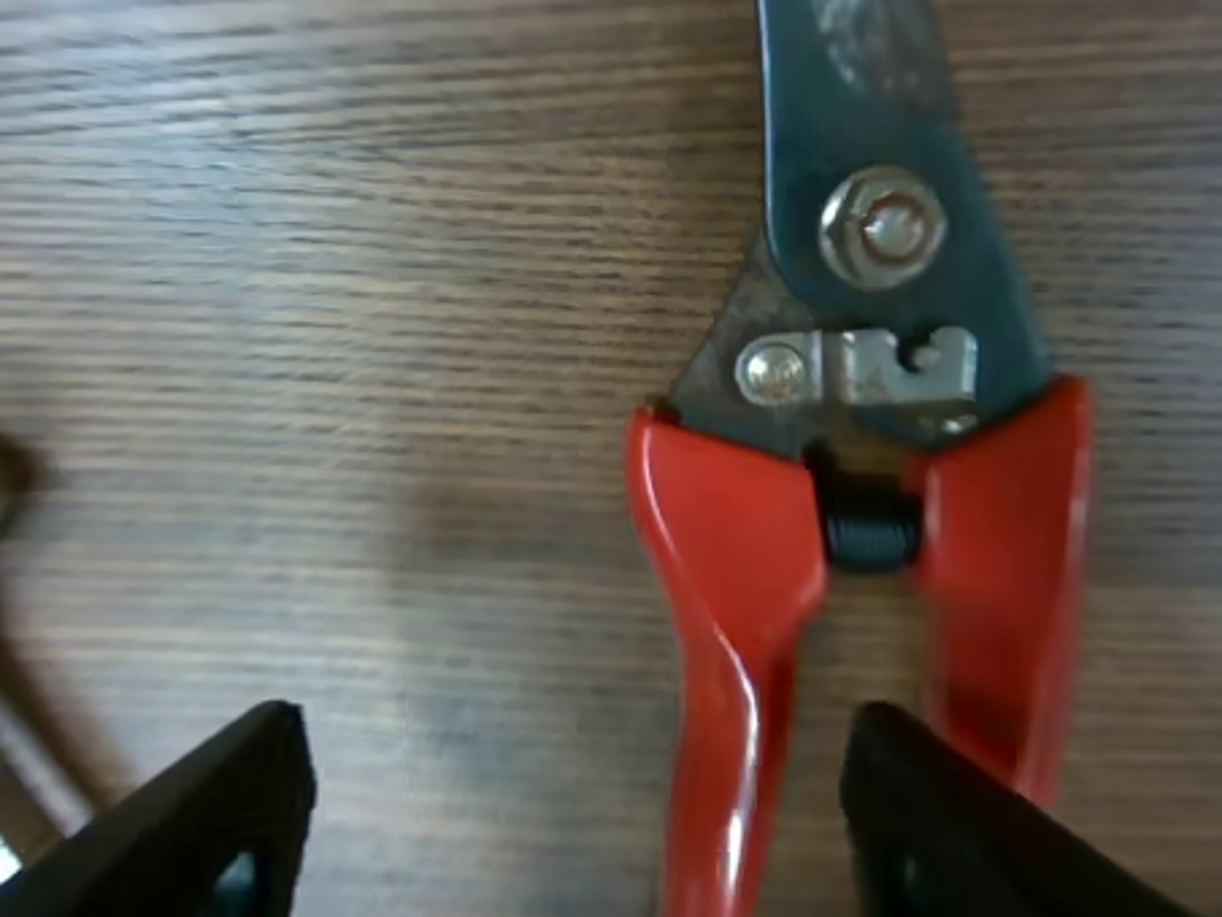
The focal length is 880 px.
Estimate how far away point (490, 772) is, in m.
0.12
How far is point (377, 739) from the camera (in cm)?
12.4
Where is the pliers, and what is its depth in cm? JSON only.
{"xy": [874, 336], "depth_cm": 9.2}
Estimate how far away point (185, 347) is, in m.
0.11
